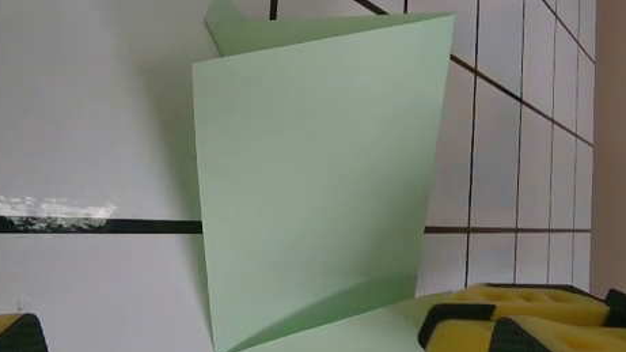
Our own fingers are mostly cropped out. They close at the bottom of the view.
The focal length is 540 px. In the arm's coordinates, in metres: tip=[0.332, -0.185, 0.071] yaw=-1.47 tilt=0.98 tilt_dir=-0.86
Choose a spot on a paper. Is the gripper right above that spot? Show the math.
Paper: at (314, 328)
Going straight down, the gripper lands at: (74, 287)
Gap right in the picture ≈ 0.092 m
Gap up in the picture ≈ -0.029 m
Picture right, in the arm's axes = (cos(yaw), sin(yaw)) = (cos(-1.47), sin(-1.47)) = (0.101, -0.995)
Picture up, in the arm's axes = (-sin(yaw), cos(yaw)) = (0.995, 0.101)
Move = gap right * picture right + gap up * picture up = 0.092 * (0.101, -0.995) + (-0.029) * (0.995, 0.101) = (-0.020, -0.094) m
New position = tip + move = (0.332, -0.185) + (-0.020, -0.094) = (0.312, -0.279) m
Length of the move = sqrt((-0.020)^2 + (-0.094)^2) = 0.096 m
Lined up (within 0.02 m)? 0.096 >= 0.02, so no
